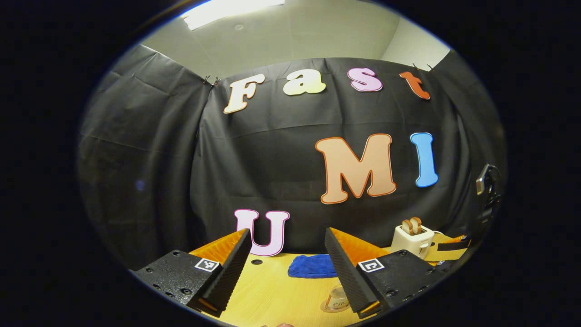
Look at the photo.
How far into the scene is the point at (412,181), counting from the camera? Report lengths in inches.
20.5 inches
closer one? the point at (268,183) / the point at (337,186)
the point at (337,186)
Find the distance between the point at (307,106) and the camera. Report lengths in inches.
26.1 inches
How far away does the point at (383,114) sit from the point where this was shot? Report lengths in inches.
23.1 inches
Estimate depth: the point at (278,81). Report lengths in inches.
28.5 inches
